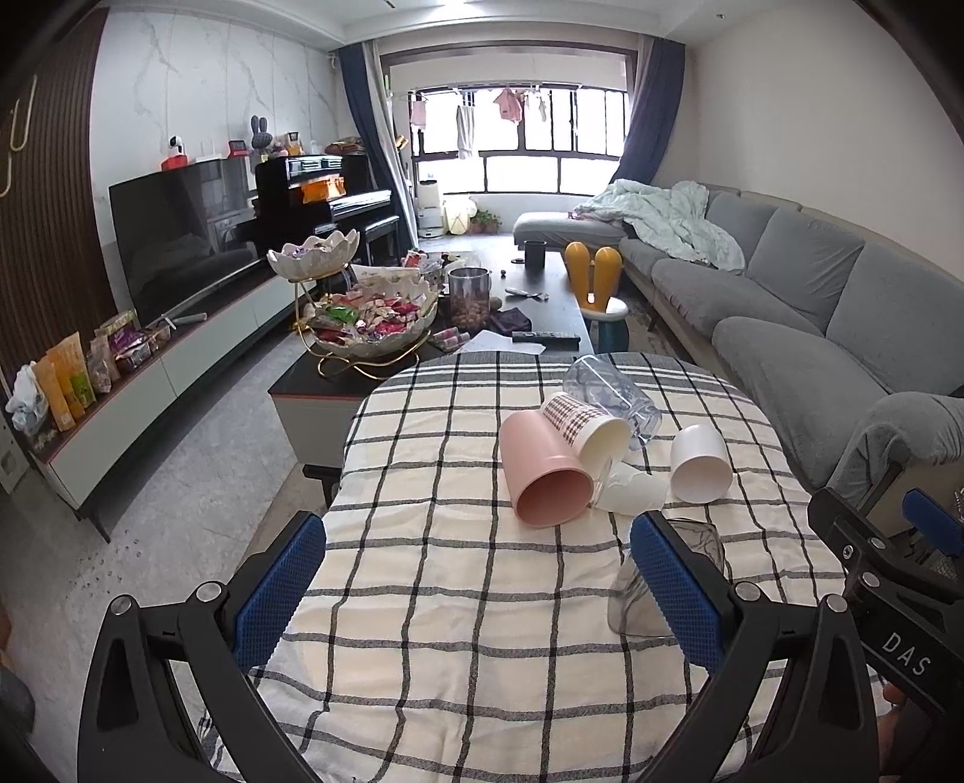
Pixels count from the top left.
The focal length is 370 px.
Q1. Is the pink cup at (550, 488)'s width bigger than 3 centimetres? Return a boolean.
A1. true

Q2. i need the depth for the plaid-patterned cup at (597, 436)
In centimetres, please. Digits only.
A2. 34.4

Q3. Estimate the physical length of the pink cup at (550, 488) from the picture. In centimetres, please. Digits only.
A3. 11.7

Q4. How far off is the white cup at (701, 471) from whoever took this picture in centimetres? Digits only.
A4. 31.4

